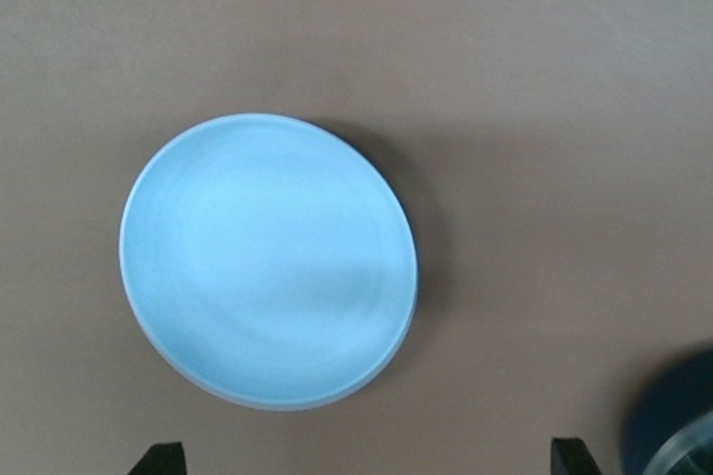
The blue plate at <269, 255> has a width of 20.0 cm.
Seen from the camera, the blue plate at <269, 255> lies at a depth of 42.3 cm.
